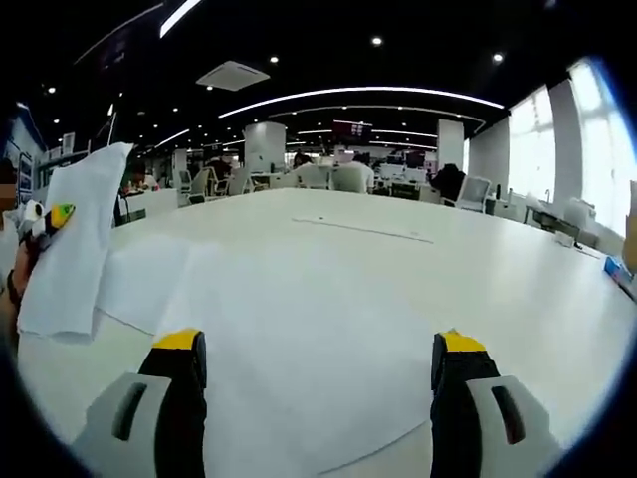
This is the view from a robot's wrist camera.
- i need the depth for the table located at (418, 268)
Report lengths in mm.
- 241 mm
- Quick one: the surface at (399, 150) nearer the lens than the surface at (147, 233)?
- no
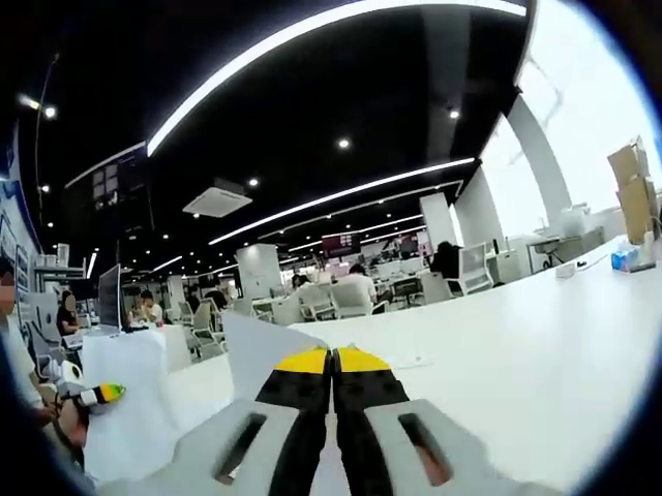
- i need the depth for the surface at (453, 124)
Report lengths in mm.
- 2500 mm
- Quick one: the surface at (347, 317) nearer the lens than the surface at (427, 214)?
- yes
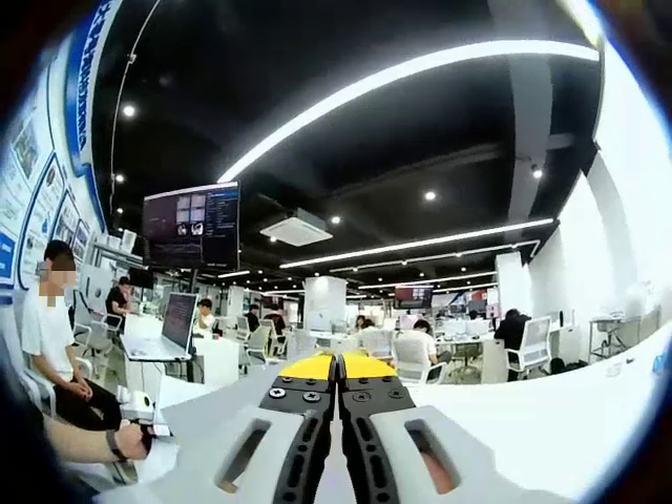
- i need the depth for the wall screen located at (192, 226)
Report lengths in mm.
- 781 mm
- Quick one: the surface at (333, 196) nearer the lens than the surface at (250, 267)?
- yes
